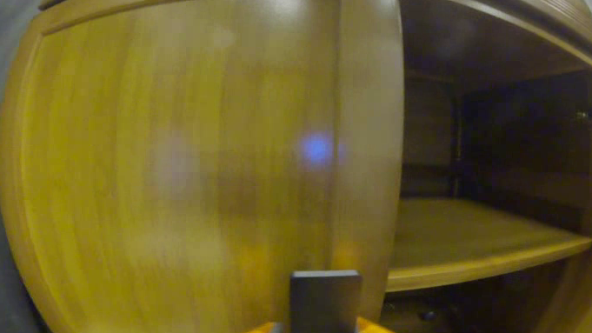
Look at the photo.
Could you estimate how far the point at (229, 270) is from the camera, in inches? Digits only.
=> 6
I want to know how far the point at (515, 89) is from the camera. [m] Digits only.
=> 0.33
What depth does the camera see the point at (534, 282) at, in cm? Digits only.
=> 25
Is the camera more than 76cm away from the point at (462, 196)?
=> No.
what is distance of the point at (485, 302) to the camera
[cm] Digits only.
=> 35
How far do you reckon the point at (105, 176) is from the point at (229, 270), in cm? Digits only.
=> 10
